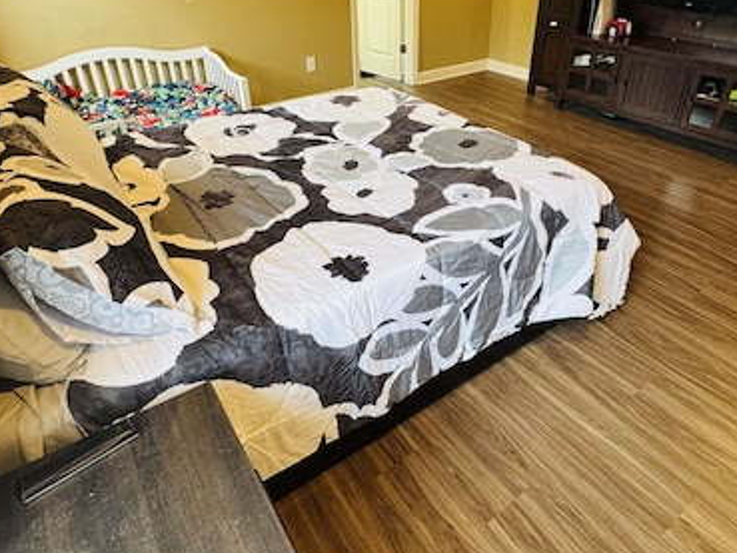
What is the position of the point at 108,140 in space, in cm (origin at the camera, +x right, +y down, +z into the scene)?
(-127, -69, 249)

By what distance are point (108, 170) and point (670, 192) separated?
2.93 meters

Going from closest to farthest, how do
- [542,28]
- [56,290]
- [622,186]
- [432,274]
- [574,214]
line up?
1. [56,290]
2. [432,274]
3. [574,214]
4. [622,186]
5. [542,28]

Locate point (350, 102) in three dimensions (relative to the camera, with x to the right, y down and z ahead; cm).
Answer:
(-9, -91, 253)

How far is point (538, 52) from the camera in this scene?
4.12m

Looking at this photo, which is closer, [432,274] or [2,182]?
[2,182]

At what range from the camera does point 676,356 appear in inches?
75.5

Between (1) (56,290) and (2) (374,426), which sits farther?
(2) (374,426)

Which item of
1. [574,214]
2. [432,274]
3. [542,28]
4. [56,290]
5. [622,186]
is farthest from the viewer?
[542,28]

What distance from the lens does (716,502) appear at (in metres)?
1.48

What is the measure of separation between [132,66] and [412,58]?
2476 millimetres

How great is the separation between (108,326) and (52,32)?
2.86m

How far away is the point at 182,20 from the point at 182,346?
3.03 metres

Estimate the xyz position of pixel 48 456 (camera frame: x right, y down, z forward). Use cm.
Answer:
(-59, 32, 102)

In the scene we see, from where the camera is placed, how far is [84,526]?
902 mm

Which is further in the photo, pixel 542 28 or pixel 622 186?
pixel 542 28

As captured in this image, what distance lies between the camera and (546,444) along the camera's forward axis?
5.42ft

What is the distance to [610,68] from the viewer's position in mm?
3566

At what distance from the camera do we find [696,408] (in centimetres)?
173

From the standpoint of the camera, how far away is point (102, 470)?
3.22 feet

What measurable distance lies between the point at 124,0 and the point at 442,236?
292cm

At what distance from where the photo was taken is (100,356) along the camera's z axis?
1.15m

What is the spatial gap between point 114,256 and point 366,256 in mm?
634
